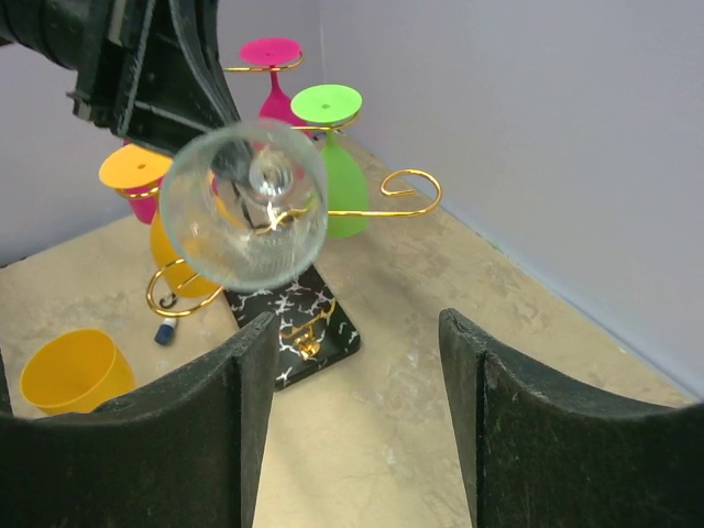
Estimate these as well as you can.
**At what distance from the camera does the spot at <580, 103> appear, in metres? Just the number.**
0.515

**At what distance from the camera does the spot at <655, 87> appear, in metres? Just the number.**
0.444

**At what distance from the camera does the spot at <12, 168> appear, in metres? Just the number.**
0.678

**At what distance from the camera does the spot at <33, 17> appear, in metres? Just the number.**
0.238

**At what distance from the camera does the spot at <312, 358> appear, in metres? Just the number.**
0.567

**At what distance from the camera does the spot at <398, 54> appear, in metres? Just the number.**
0.725

